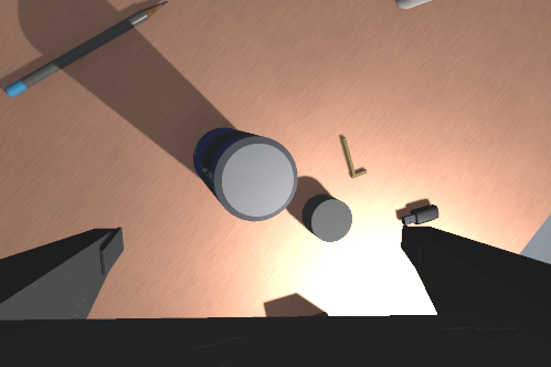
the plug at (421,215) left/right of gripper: right
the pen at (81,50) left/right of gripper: left
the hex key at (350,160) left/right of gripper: right
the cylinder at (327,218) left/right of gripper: right
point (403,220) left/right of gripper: right
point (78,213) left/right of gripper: left
